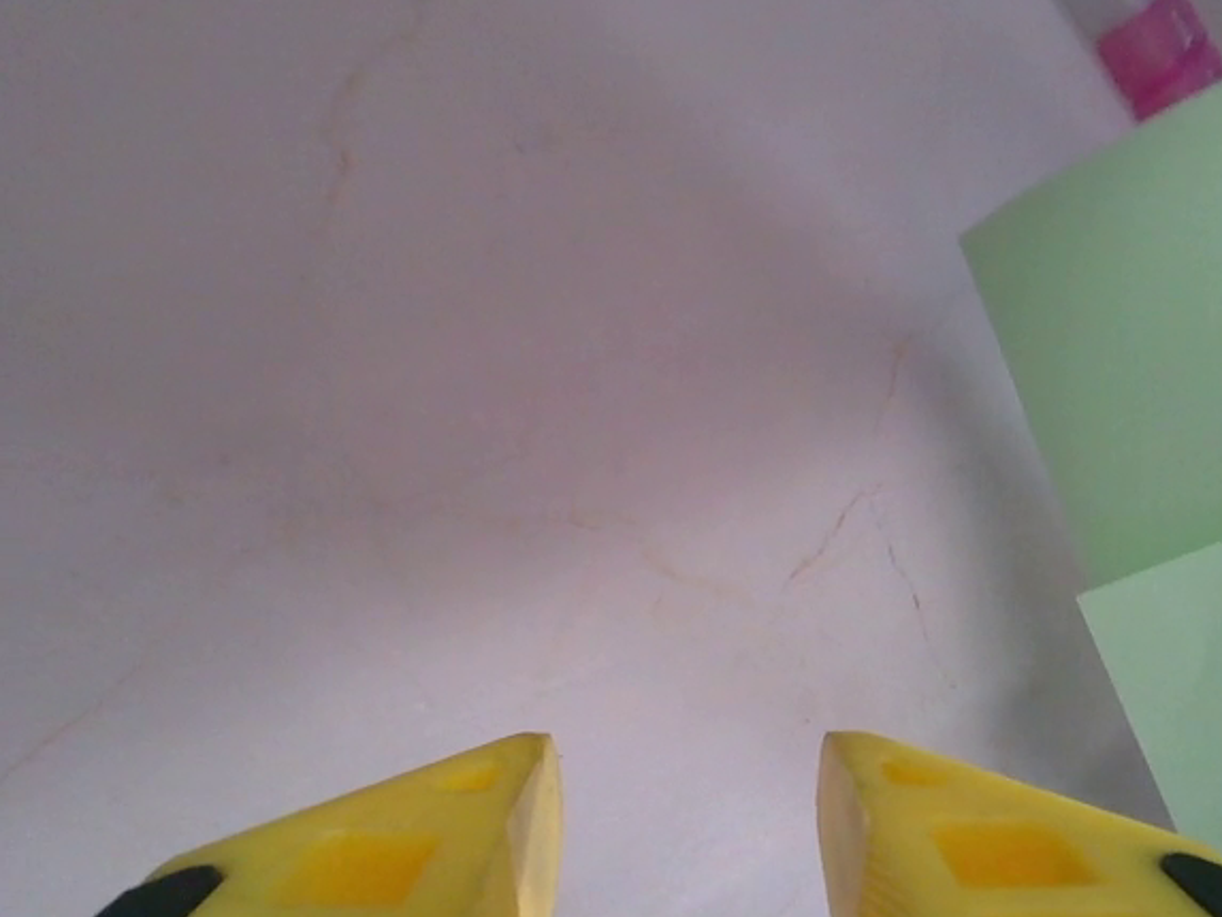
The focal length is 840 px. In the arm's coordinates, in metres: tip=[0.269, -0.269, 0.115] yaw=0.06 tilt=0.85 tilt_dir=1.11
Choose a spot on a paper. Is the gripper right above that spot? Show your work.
Paper: at (1186, 380)
Where the gripper would land: (460, 737)
Gap right in the image ≈ 0.153 m
Gap up in the image ≈ 0.081 m
Image right, in the arm's axes = (cos(yaw), sin(yaw)) = (cos(0.06), sin(0.06)) = (0.998, 0.060)
Image up, in the arm's axes = (-sin(yaw), cos(yaw)) = (-0.060, 0.998)
Move = gap right × image right + gap up × image up = 0.153 × (0.998, 0.060) + 0.081 × (-0.060, 0.998) = (0.148, 0.090) m
Target = tip + move = (0.269, -0.269) + (0.148, 0.090) = (0.417, -0.179) m
Distance to move = √(0.148² + 0.090²) = 0.173 m
Lined up (within 0.02 m)? 0.173 ≥ 0.02, so no
